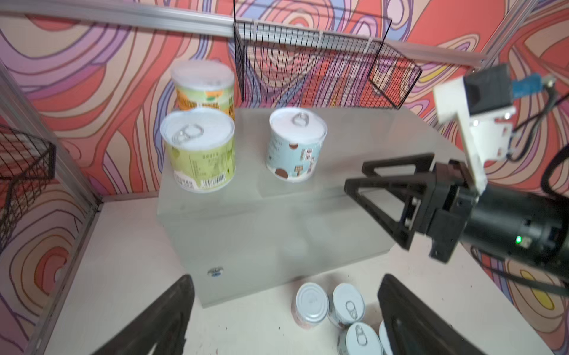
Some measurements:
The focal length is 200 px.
1. what is distance between the surface at x=491, y=57 and the surface at x=286, y=285
Reply in plain English.
It's about 89.4 cm.
2. Of the surface at x=286, y=285 and the surface at x=491, y=57, which one is farther from the camera? Reply in plain English.
the surface at x=491, y=57
3. Estimate depth: the surface at x=251, y=25. Reply in plain English.
Estimated at 40.4 cm.
4. Is the surface at x=503, y=296 nearer to the camera than the surface at x=437, y=145, or the other way round? Reply in plain English.
I'd say the surface at x=437, y=145.
